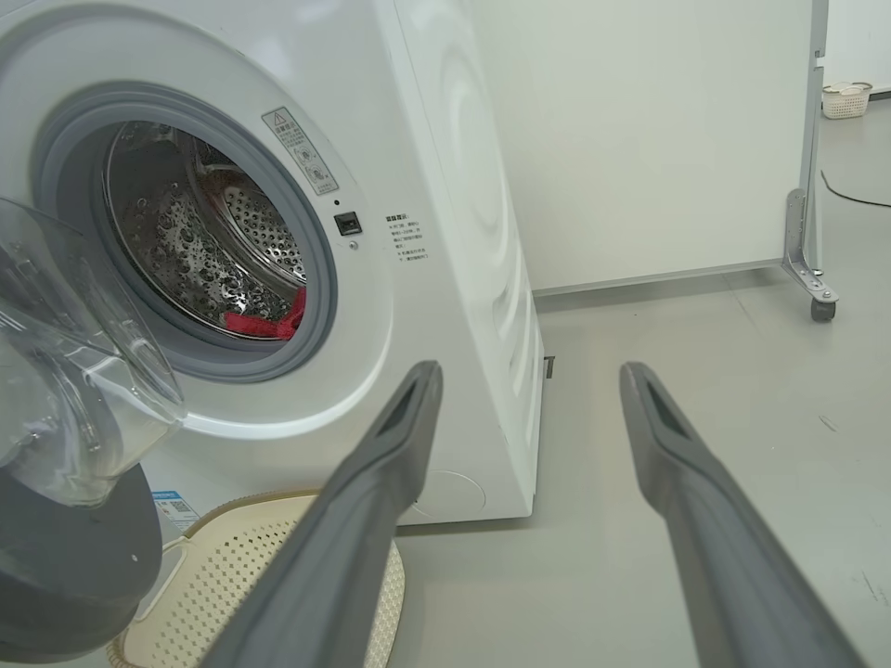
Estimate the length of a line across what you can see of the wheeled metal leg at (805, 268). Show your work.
Real size ≈ 24.3 cm
Opposite edges: (787, 206), (822, 321)
Size in pixels = √((822 − 787)² + (321 − 206)²) = 120 px
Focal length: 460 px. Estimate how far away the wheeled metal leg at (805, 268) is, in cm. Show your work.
Distance = focal length × real size / size in pixels = 460 × 24.3 / 120 = 93.2 cm
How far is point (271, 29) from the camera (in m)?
0.327
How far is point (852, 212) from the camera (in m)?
1.255
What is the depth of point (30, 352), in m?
0.292
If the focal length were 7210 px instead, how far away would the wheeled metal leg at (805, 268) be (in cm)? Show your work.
Distance = focal length × real size / size in pixels = 7210 × 24.3 / 120 = 1460.0 cm
